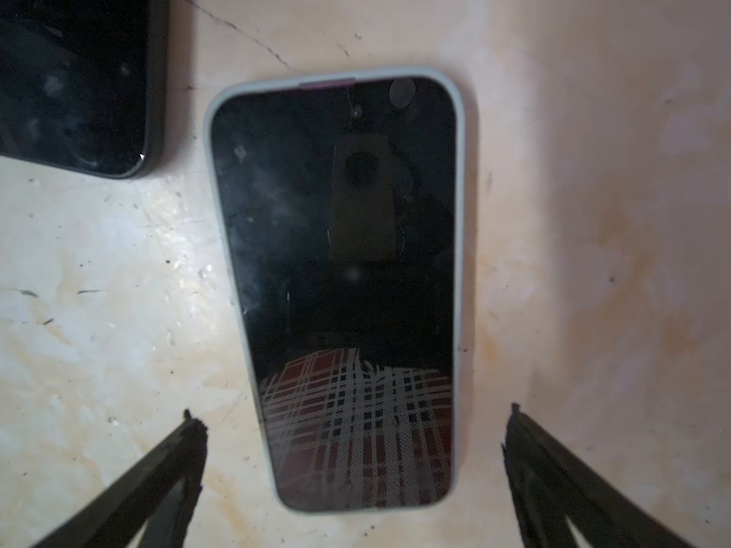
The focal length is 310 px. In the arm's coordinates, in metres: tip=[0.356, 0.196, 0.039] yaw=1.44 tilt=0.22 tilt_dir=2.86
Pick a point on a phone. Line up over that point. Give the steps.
Phone: pixel (337, 155)
Spot straight below the gripper: (348, 399)
Offset right in the image ~ -0.003 m
Offset up in the image ~ 0.080 m
Image right, in the arm's axes = (cos(yaw), sin(yaw)) = (cos(1.44), sin(1.44)) = (0.130, 0.991)
Image up, in the arm's axes = (-sin(yaw), cos(yaw)) = (-0.991, 0.130)
Move = offset right * image right + offset up * image up = -0.003 * (0.130, 0.991) + 0.080 * (-0.991, 0.130) = (-0.080, 0.007) m
Target = tip + move = (0.356, 0.196) + (-0.080, 0.007) = (0.276, 0.203) m
Length of the move = sqrt((-0.080)**2 + 0.007**2) = 0.080 m
Lined up to begin with (within 0.02 m)? 0.080 >= 0.02, so no
